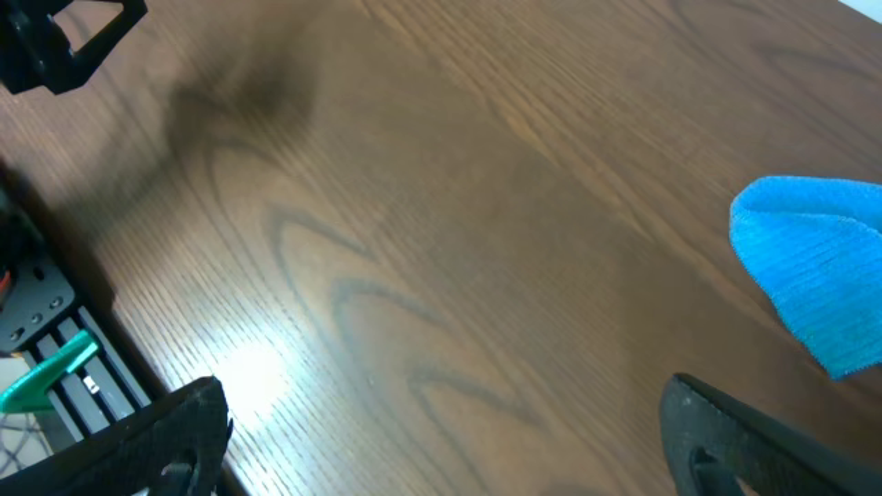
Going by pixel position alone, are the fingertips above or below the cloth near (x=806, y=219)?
below
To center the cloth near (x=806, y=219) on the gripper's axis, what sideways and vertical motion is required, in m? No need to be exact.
right by 0.30; down by 0.06
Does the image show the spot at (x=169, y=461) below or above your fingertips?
below
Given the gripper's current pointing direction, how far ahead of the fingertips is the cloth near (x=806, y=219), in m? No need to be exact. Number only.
0.26
